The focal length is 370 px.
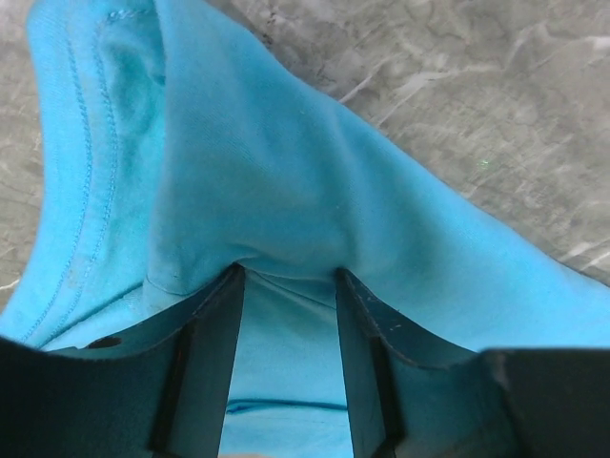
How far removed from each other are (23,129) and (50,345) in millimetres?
93

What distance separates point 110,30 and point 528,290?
182 millimetres

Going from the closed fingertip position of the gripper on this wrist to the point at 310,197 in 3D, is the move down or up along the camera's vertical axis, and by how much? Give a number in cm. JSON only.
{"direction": "up", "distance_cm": 2.9}

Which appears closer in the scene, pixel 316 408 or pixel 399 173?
pixel 399 173

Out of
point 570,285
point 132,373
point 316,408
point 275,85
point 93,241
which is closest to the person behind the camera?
point 132,373

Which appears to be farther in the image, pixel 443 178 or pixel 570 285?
pixel 570 285

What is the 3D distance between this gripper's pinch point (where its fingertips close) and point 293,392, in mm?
85

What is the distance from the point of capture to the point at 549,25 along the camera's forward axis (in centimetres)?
11.3

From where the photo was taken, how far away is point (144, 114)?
0.11m

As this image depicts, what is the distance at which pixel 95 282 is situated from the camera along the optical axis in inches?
5.55

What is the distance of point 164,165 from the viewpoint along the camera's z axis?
114 mm

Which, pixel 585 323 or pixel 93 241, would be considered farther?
pixel 585 323

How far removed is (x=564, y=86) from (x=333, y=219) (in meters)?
0.09

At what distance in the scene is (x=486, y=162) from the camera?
5.39 inches

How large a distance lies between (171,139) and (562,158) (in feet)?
0.46

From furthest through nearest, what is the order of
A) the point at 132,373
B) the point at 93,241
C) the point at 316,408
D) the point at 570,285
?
the point at 316,408 → the point at 570,285 → the point at 93,241 → the point at 132,373

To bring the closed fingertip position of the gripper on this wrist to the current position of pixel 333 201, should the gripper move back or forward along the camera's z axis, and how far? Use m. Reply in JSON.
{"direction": "back", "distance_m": 0.021}

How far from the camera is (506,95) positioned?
0.12 meters

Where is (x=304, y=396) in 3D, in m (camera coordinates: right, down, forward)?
(0.000, 0.090, 0.202)

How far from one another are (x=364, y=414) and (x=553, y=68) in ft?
0.40

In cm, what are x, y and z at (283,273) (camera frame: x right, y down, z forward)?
(-0.8, 1.6, 14.5)

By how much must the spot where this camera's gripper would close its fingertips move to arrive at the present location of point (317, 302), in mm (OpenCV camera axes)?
(12, 13, 10)

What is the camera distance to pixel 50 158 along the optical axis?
11.5cm

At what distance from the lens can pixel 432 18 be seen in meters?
0.11

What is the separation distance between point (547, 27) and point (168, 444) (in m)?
0.15

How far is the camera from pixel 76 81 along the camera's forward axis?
0.10 metres

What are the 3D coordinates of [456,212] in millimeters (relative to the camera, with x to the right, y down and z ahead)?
(57, -7, 139)
